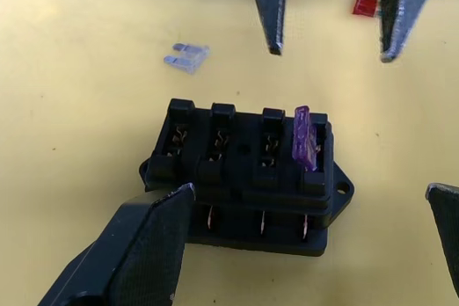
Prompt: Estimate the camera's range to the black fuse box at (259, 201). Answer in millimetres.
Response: Approximately 116 millimetres.

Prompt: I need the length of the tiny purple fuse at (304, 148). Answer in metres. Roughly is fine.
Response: It's about 0.02 metres long.

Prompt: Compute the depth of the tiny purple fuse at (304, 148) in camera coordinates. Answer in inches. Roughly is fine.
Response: That's 4 inches.

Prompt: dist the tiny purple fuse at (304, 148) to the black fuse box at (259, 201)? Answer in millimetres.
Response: 23 millimetres or so.

